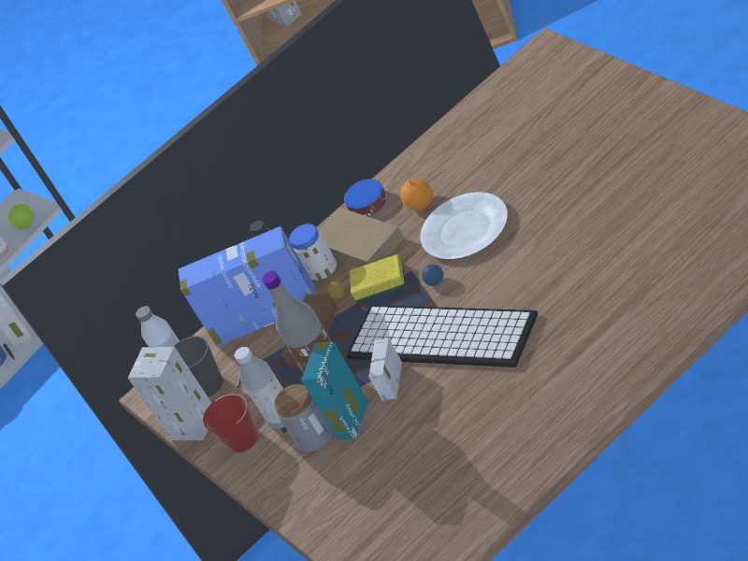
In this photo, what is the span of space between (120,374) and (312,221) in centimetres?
56.0

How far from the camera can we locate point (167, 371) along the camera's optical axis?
3.606m

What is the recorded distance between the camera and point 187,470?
4.432 metres

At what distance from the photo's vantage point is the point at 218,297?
3.796 m

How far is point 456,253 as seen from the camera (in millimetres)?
3783

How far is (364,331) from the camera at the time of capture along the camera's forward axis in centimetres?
372.0

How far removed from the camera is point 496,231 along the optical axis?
12.415 feet

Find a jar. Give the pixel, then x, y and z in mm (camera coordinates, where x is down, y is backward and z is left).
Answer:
[312, 251], at (-57, -3843, 121)

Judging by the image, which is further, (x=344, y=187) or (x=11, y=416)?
(x=11, y=416)

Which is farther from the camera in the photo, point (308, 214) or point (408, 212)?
point (308, 214)

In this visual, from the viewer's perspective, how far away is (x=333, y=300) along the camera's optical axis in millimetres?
3808

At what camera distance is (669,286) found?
3522 mm

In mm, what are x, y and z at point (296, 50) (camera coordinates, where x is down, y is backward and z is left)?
(-494, -4175, 166)

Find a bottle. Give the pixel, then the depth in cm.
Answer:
(260,384), 356.7 cm

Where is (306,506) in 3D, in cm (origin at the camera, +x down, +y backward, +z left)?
(40.6, -348.4, 12.2)

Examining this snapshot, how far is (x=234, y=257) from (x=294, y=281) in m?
0.129

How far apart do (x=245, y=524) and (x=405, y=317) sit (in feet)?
3.599

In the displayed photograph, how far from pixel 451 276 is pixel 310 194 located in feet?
2.229

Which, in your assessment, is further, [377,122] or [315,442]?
[377,122]
